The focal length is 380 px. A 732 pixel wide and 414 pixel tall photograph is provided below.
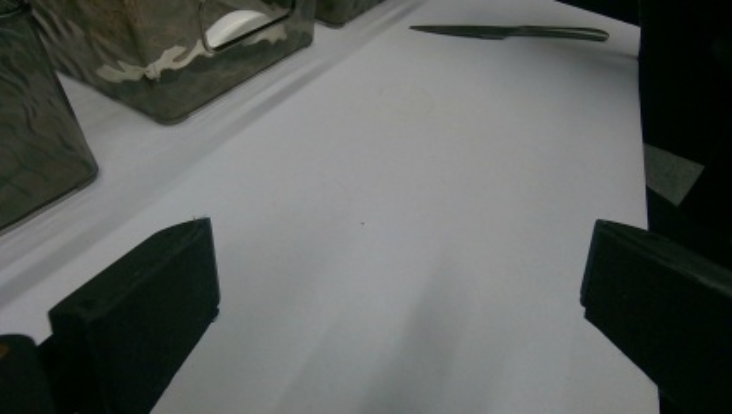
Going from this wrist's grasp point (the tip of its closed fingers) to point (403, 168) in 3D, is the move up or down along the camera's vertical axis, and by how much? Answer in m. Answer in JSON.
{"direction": "up", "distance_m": 0.028}

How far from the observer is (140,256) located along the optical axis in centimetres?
7.0

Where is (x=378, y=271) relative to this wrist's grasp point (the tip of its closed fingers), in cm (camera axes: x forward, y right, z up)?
(5.3, -0.4, -2.2)

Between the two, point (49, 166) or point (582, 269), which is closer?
point (49, 166)

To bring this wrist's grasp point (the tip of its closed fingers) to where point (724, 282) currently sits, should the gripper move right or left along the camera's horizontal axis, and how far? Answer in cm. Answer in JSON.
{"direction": "right", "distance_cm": 4.7}

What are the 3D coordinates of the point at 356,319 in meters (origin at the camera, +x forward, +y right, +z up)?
(0.148, -0.003, -0.045)

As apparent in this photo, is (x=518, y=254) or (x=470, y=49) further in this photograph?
(x=470, y=49)

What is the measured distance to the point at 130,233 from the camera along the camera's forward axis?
160 mm

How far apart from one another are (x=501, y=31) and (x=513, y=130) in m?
0.169

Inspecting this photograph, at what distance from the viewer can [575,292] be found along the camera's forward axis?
17.3 cm

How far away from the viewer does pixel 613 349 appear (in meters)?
0.156

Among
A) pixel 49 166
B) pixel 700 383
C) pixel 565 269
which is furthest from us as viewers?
pixel 565 269

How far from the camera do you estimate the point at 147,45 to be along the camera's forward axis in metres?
0.175

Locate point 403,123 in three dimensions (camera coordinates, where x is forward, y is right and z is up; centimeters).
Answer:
(24.4, 2.5, 5.4)

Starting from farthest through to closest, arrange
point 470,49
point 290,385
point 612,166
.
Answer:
point 470,49
point 612,166
point 290,385

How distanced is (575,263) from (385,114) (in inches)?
5.60

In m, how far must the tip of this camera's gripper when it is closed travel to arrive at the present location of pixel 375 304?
0.054

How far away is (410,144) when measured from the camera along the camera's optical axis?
0.231 meters

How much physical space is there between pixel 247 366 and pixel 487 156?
0.180 metres

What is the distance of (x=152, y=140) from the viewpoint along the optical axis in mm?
200

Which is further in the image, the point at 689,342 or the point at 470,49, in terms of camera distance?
the point at 470,49

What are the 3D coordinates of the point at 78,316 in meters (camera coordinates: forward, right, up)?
(0.053, -0.041, -0.016)

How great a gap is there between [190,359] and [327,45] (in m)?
0.254

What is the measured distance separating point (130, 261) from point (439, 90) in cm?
25.3

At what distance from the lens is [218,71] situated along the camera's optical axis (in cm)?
21.9

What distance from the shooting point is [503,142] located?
0.247 m

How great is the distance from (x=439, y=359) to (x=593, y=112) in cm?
25.3
